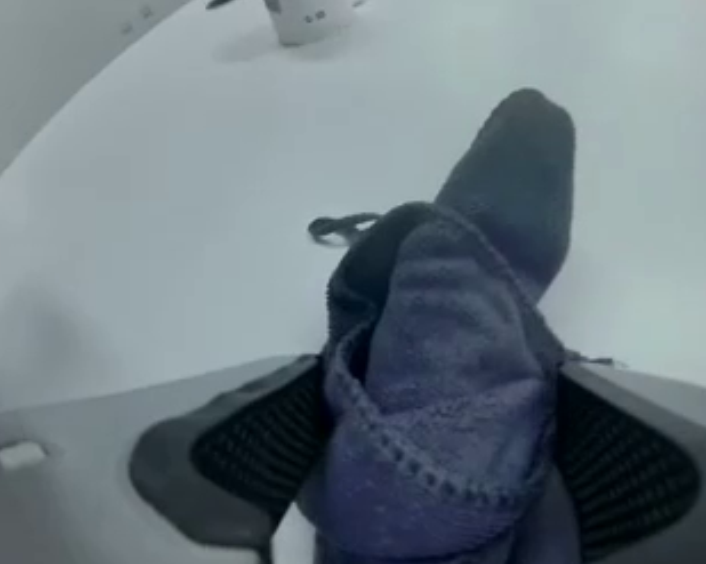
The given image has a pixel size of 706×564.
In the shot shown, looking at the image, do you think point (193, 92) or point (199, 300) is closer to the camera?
point (199, 300)

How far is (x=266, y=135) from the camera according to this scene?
0.183 metres

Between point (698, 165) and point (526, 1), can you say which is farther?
point (526, 1)

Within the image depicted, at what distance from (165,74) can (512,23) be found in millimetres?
302

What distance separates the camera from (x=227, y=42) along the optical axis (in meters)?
0.268

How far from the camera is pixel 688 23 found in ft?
0.437

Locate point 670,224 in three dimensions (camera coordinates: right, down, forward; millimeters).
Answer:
(127, -17, 102)

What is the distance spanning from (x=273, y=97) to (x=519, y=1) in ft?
0.677

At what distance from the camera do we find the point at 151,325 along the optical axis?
0.148m

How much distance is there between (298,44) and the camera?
9.23 inches

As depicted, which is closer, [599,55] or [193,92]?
[599,55]

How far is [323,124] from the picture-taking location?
0.568ft

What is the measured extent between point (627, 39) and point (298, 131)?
0.226 m

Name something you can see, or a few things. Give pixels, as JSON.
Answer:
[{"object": "cloth", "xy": [448, 419]}]

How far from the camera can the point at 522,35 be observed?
0.551 ft

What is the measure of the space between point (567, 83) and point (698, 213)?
3.93 inches

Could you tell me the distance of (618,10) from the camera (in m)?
0.158

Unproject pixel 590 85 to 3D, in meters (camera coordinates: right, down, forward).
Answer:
(0.129, -0.105, 0.139)
